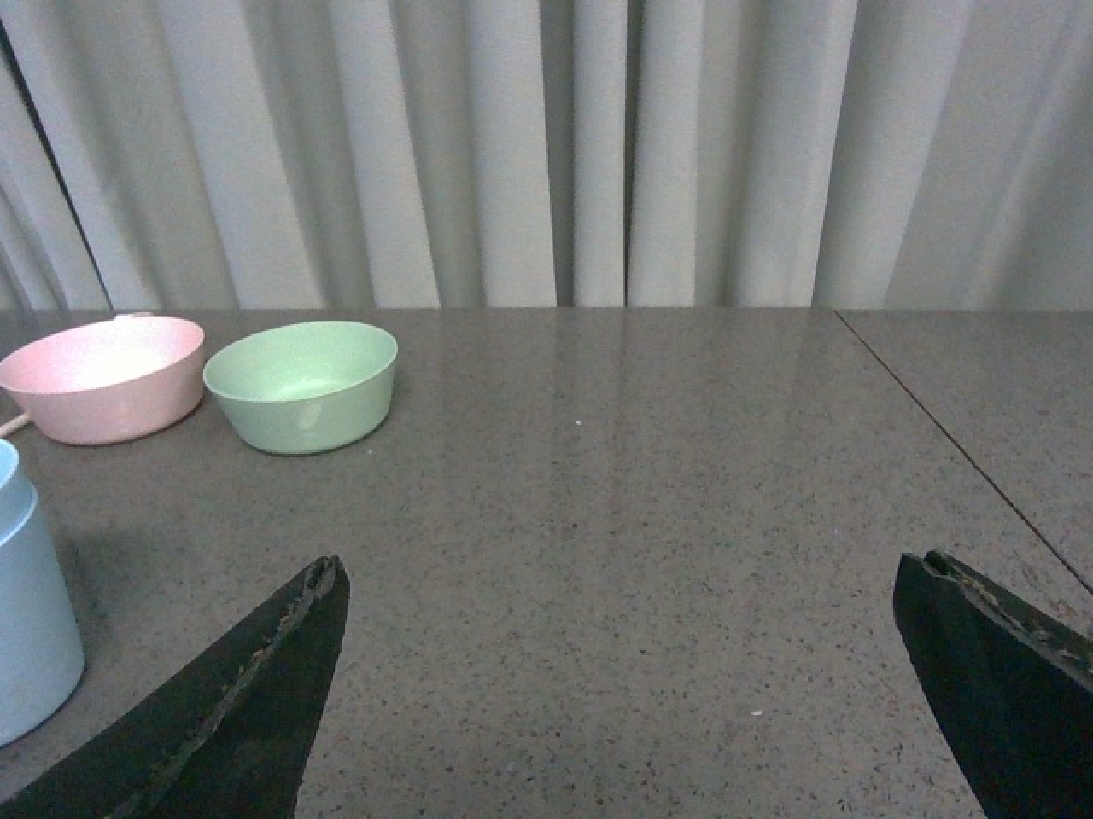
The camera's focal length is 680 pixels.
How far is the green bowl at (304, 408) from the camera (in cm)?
40.3
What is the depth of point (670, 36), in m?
0.51
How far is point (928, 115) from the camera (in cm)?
55.0
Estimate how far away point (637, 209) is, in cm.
59.5
